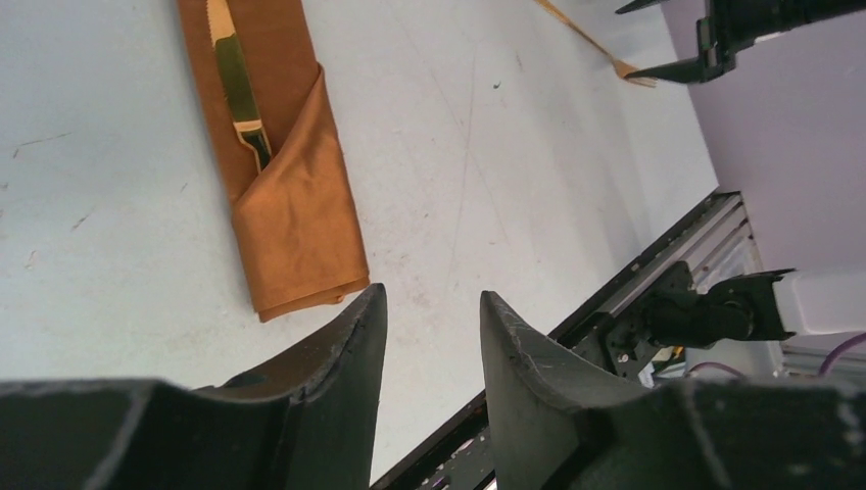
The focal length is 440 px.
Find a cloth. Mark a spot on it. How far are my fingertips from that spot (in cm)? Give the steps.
Where the fingertips would meet: pixel (430, 299), depth ≈ 14.9 cm
Cloth: pixel (296, 225), depth ≈ 30.6 cm
Ahead = object depth - fingertip depth = 30.6 - 14.9 = 15.7 cm
Right of the fingertips ≈ -9.5 cm
Down from the fingertips ≈ -3.3 cm
Straight-line distance = sqrt(ahead^2 + right^2 + down^2) = sqrt(15.7^2 + (-9.5)^2 + (-3.3)^2) = 18.6 cm
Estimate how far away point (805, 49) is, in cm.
56.5
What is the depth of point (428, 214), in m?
0.388
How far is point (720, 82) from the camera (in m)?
0.650
